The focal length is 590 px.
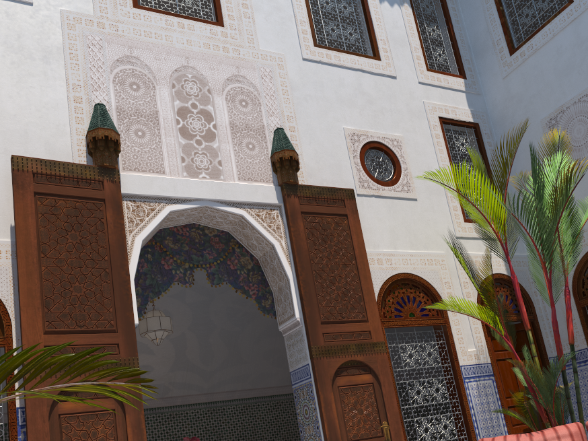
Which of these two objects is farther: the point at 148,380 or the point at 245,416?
the point at 245,416

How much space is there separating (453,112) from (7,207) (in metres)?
3.69

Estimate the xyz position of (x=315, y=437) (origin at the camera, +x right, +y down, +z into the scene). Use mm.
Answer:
(137, 1345, 3515)

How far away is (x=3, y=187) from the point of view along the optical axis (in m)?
3.26

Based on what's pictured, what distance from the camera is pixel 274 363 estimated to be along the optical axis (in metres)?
6.07

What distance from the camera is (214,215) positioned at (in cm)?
390

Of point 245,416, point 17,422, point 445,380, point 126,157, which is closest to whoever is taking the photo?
point 17,422

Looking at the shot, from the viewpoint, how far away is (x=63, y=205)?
3.27 m

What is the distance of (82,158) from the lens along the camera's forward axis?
354 centimetres

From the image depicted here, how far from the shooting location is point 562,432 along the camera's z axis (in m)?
2.99

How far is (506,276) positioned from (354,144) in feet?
5.39

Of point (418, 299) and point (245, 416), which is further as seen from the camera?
point (245, 416)

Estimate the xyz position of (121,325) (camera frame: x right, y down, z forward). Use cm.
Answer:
(-93, 56, 314)

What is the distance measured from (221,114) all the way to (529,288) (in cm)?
284

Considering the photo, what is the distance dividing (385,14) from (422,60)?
51 centimetres

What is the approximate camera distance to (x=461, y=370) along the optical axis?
4180mm

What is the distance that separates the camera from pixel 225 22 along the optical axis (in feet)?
14.8

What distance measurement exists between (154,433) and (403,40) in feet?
13.6

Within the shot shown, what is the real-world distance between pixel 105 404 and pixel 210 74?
2.37m

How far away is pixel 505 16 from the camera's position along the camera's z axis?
5.54 meters

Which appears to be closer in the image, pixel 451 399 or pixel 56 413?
pixel 56 413

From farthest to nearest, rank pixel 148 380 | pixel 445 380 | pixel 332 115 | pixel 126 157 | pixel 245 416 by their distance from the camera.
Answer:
pixel 245 416
pixel 332 115
pixel 445 380
pixel 126 157
pixel 148 380

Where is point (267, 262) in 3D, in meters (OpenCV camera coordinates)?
(-0.18, 0.28, 4.01)
